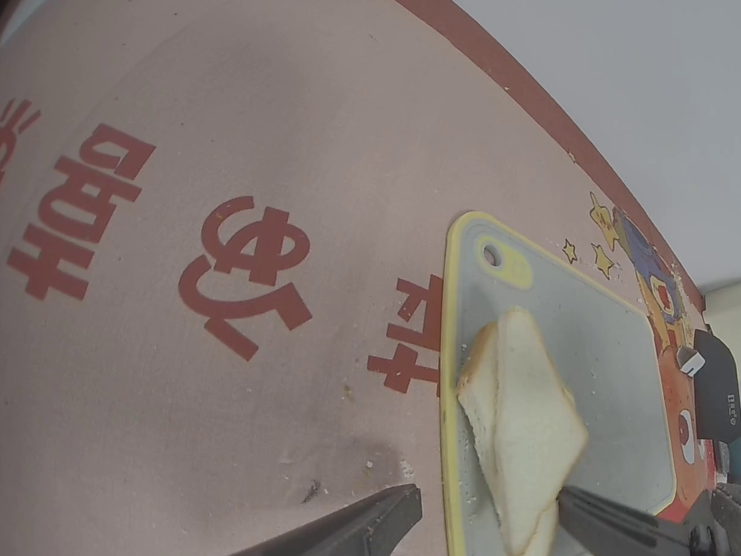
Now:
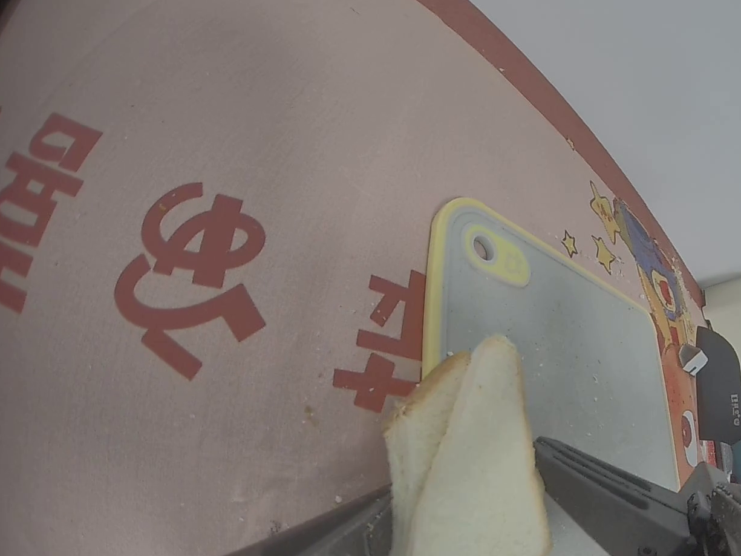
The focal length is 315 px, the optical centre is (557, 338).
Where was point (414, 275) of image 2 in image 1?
[433, 279]
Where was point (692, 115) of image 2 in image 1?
[688, 126]
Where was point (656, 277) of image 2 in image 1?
[654, 282]
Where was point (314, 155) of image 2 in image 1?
[347, 174]
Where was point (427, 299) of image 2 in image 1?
[445, 299]
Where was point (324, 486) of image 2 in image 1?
[358, 453]
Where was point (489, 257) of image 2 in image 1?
[497, 263]
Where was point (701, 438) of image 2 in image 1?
[699, 437]
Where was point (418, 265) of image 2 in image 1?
[437, 270]
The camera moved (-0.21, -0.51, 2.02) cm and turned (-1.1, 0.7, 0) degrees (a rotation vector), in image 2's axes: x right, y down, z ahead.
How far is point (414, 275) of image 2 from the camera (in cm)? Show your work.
Match in image 1: (433, 279)
Lens distortion: too large to triangulate
Estimated depth ≈ 11.7 cm
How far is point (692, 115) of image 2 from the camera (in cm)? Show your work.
Match in image 1: (688, 126)
Lens distortion: too large to triangulate
Estimated depth ≈ 35.0 cm
